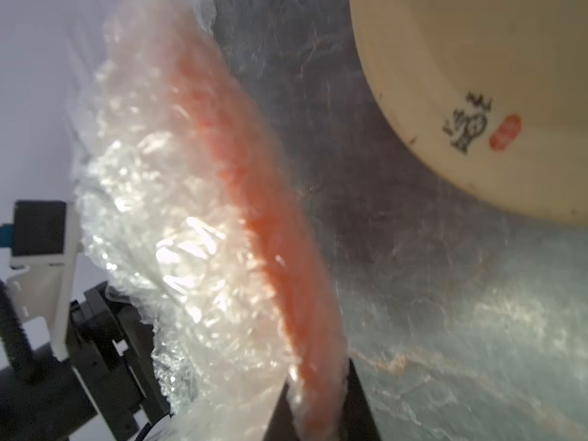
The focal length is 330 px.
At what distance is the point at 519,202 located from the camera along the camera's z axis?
0.10 metres

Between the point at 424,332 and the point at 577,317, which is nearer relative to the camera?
the point at 577,317

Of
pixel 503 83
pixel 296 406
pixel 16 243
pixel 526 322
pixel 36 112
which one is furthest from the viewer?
pixel 36 112

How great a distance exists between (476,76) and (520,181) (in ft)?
0.12

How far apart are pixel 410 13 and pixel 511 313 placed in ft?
0.38

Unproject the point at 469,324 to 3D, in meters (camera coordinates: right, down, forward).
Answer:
(0.077, 0.042, 0.145)

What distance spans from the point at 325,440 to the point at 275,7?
20.3 centimetres

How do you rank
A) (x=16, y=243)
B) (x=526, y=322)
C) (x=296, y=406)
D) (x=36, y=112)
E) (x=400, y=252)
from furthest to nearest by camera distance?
(x=36, y=112)
(x=16, y=243)
(x=400, y=252)
(x=526, y=322)
(x=296, y=406)

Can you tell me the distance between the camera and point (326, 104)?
0.592 feet

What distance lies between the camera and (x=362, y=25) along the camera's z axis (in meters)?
0.13

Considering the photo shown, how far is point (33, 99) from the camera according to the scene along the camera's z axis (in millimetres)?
465

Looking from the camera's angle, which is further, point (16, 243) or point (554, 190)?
point (16, 243)

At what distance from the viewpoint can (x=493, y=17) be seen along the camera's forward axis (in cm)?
10.2

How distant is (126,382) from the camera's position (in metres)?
0.21

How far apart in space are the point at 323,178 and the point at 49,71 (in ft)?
1.56

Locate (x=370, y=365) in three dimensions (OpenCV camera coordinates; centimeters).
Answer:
(4.8, 8.2, 20.8)

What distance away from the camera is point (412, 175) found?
148mm

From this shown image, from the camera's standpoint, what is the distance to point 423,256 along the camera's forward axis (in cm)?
15.5

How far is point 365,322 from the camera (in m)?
0.20

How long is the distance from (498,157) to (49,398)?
25.8 cm

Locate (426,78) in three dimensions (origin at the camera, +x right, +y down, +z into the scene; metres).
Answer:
(0.050, -0.050, 0.118)

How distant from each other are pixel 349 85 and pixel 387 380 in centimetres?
15.7

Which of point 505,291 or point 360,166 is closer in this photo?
point 505,291
